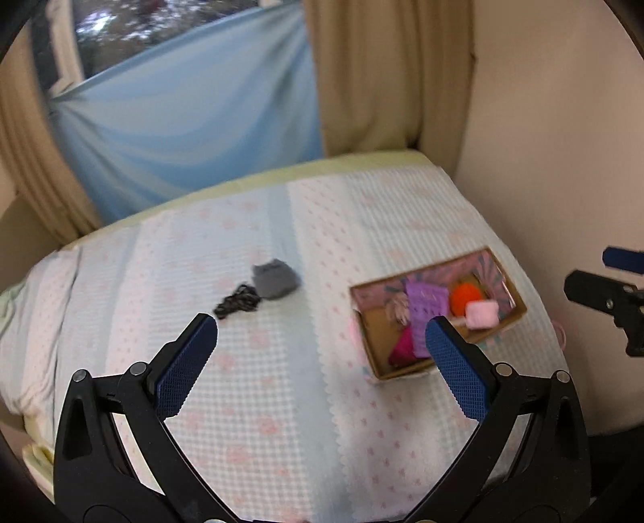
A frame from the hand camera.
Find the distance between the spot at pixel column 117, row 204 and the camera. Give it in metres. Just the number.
1.011
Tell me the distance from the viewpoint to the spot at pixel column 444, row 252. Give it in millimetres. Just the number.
565
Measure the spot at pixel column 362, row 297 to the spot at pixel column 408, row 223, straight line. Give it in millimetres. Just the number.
291
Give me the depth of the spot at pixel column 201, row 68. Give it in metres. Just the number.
0.690
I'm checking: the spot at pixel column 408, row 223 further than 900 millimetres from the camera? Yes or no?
No
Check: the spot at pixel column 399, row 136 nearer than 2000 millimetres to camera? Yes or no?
Yes
